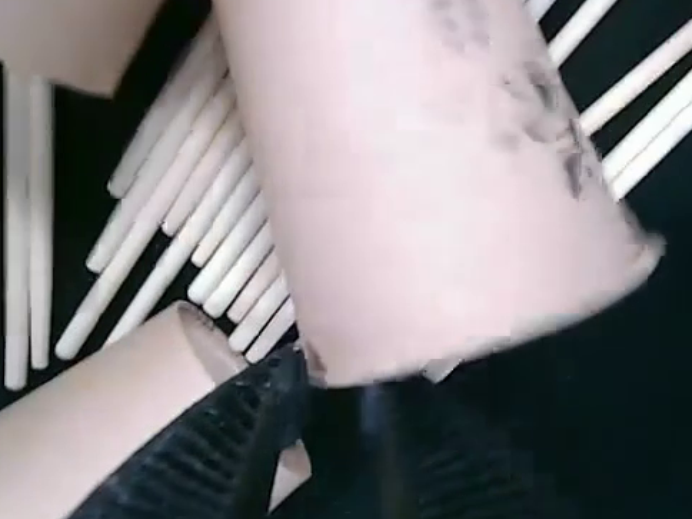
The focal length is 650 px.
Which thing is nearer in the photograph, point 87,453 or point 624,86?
point 87,453

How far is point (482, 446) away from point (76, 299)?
12.4 cm

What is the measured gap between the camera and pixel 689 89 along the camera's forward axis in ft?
0.570

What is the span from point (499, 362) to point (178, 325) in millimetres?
94

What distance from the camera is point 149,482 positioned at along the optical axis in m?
0.096

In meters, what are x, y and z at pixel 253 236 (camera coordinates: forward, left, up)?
(0.177, 0.025, 0.006)

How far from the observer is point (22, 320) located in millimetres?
178

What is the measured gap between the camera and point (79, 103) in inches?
6.63

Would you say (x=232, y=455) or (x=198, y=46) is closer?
(x=232, y=455)

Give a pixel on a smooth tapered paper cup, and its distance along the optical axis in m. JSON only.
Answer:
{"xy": [422, 162], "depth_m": 0.111}

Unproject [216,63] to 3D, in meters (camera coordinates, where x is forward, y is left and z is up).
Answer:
(0.165, 0.033, 0.049)

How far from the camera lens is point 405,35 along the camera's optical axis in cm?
11.1

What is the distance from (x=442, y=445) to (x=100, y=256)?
113 mm

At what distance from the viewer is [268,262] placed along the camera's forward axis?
17.8 centimetres

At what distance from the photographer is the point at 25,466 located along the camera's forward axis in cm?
13.4

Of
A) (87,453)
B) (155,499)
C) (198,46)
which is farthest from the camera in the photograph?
(198,46)

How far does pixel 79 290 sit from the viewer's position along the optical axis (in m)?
0.178

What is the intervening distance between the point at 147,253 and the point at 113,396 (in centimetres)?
5.0
